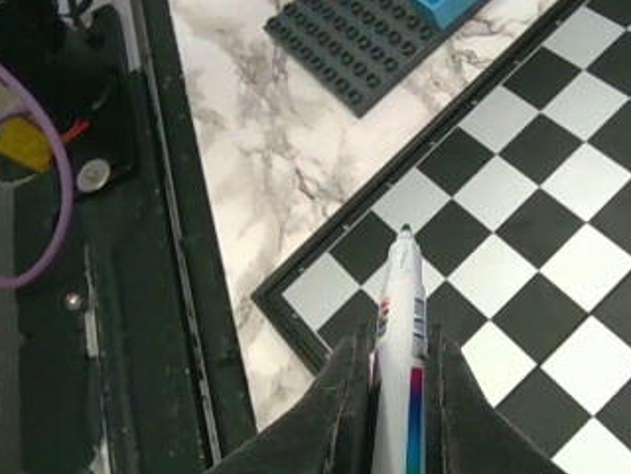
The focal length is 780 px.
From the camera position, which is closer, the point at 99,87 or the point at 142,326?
the point at 142,326

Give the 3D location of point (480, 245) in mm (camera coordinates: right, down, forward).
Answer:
(88, 5, 408)

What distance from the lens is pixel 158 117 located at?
2.061 ft

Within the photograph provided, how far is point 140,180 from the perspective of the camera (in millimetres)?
593

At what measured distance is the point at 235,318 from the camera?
19.36 inches

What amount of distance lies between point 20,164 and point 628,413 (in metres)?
0.518

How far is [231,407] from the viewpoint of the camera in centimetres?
46.9

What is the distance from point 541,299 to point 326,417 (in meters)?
0.294

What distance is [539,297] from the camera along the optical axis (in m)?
0.378

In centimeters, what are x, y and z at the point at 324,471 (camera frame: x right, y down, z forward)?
(0.1, 2.7, 8.9)

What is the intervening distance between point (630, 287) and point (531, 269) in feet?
0.168

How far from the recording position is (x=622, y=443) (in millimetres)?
327

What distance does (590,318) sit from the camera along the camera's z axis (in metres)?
0.360

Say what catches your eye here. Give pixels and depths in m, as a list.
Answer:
- marker (401,471): 0.108 m

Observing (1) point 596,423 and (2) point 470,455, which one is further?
(1) point 596,423

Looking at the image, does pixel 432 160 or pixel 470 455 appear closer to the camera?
pixel 470 455

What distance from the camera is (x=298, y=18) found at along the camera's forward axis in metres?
0.579

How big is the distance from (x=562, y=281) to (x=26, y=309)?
384mm
